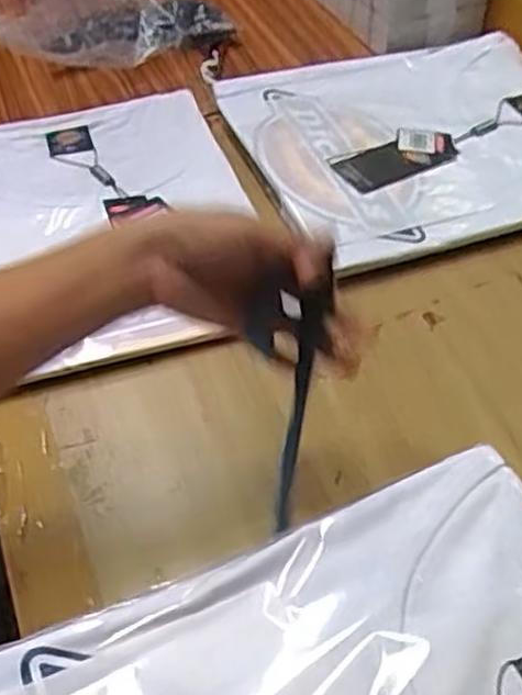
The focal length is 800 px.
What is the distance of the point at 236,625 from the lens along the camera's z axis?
392 millimetres

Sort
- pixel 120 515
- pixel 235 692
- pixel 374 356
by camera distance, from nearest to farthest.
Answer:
pixel 235 692, pixel 120 515, pixel 374 356

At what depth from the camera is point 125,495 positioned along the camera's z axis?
1.699 ft

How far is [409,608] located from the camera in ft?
1.299

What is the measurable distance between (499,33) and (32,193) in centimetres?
52.5

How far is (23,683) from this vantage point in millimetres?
363

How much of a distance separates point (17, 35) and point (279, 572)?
0.687 m

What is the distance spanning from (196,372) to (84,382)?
8.1cm

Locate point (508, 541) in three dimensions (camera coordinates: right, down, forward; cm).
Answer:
(13.1, 10.3, 41.8)

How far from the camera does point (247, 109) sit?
0.791 meters

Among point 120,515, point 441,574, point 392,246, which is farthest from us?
point 392,246

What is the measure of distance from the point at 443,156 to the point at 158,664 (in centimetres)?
53.7

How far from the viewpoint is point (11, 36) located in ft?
2.848

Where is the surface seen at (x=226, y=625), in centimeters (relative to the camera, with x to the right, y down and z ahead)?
(-1.7, 13.9, 39.2)

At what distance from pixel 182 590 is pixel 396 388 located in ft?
0.802

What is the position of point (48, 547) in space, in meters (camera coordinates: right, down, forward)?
(-0.132, 0.125, 0.492)

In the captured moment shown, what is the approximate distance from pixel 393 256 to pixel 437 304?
0.056 m

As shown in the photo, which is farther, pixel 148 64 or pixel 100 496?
pixel 148 64

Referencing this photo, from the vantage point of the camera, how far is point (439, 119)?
2.535 feet

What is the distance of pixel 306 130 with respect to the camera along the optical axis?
0.770 meters

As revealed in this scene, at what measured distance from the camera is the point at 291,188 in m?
0.701

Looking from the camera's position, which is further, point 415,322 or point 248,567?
point 415,322

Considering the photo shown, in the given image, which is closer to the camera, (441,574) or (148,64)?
(441,574)
